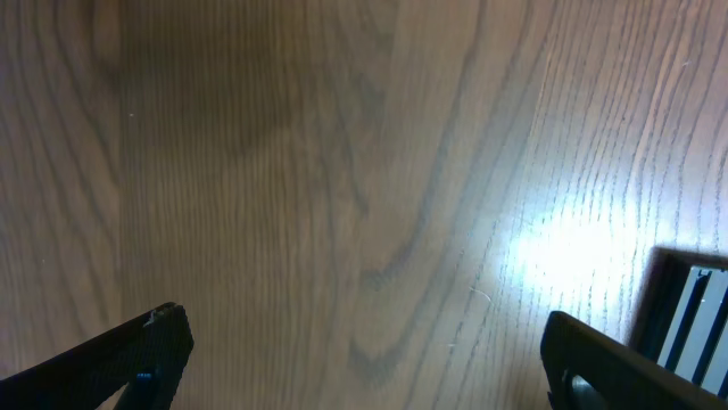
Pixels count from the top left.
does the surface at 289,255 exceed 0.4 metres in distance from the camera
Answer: No.
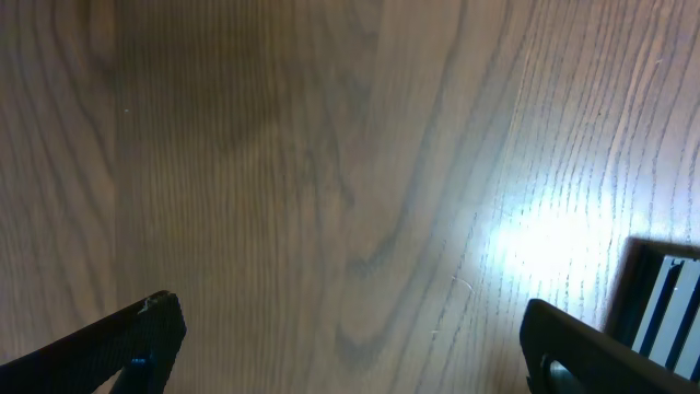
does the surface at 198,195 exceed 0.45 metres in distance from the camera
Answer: No.
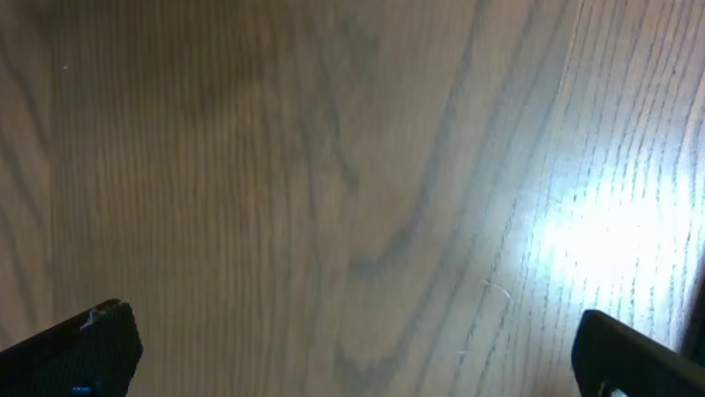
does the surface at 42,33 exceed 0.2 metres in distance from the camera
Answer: Yes.
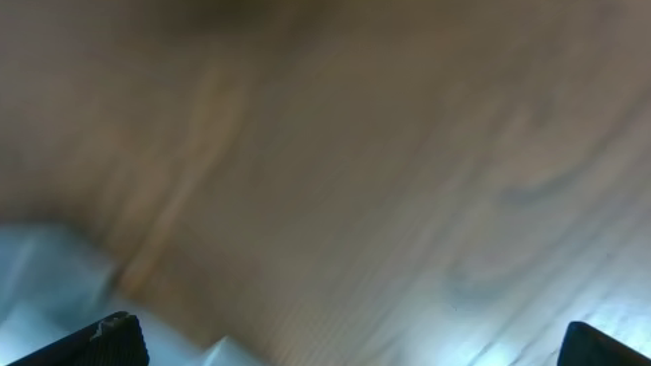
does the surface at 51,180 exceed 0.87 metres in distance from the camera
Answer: No.
